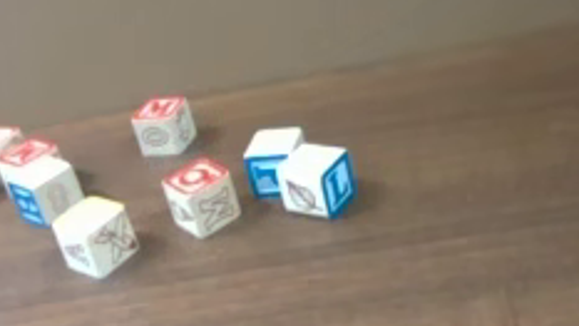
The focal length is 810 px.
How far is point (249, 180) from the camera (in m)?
0.507
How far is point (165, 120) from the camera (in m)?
0.542
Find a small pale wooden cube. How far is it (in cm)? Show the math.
Location: (98, 240)
Edge pixels: (78, 202), (112, 269)
Span in the image = sqrt((112 - 78)^2 + (269 - 202)^2) = 75 px
Real span: about 4.2 cm
Distance = focal length * real span / span in the image = 810 * 4.2 / 75 = 45.4 cm
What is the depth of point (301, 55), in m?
0.634
